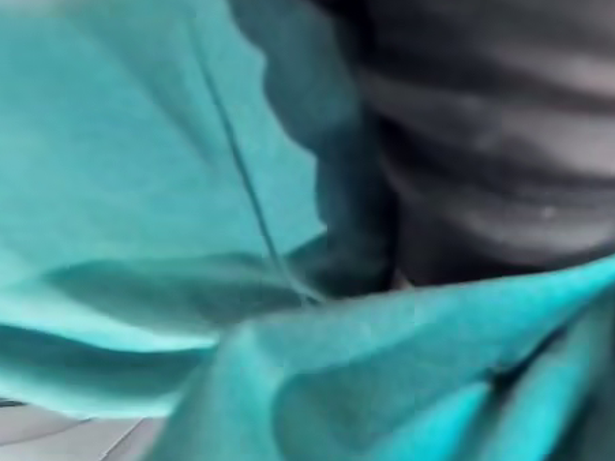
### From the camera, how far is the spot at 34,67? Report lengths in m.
0.083

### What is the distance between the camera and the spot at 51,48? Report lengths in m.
0.083

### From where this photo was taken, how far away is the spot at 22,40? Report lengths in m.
0.082

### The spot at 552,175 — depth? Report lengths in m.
0.059

